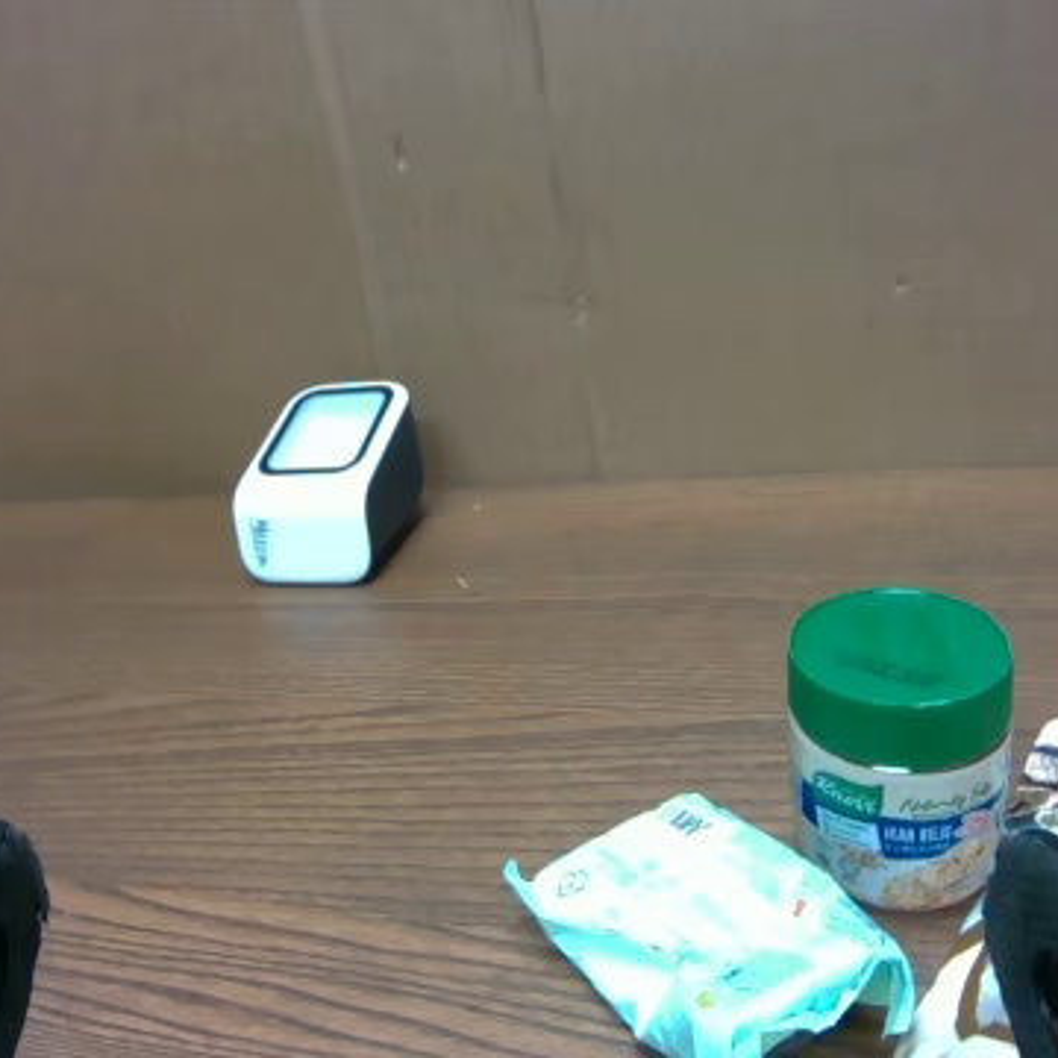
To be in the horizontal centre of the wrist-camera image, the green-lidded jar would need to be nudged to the left.
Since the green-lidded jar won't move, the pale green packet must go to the right in the image to meet it.
